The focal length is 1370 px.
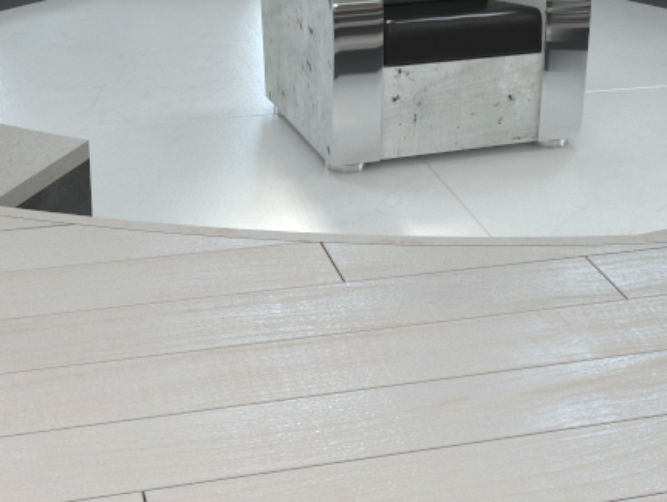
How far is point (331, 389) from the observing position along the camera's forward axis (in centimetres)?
157

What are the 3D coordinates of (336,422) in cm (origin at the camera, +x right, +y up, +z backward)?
(0, -18, -151)

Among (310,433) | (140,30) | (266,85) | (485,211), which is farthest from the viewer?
(140,30)

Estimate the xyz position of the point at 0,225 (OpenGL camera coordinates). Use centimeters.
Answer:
(-47, 4, -195)

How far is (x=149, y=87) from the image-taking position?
15.2 ft

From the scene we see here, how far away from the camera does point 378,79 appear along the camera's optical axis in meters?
3.86

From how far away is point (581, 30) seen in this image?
159 inches

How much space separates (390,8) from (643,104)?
39.7 inches

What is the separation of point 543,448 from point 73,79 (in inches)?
138

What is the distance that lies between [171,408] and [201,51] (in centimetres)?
362

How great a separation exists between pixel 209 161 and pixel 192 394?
8.30ft

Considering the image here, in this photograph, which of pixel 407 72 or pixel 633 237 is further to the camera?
pixel 407 72

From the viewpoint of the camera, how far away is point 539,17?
13.1 ft

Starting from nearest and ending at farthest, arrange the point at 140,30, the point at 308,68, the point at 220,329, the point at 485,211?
the point at 220,329 < the point at 485,211 < the point at 308,68 < the point at 140,30

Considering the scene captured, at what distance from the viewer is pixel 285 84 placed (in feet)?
13.9

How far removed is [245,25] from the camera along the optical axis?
535cm

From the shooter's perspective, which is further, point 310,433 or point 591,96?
point 591,96

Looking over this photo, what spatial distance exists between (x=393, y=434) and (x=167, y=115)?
3.04 meters

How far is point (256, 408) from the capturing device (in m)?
1.53

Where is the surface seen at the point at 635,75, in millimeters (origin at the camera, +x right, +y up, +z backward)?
(1085, 630, -4868)

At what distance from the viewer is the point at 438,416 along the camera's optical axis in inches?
59.8

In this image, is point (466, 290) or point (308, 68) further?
point (308, 68)

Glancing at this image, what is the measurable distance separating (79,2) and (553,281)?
164 inches
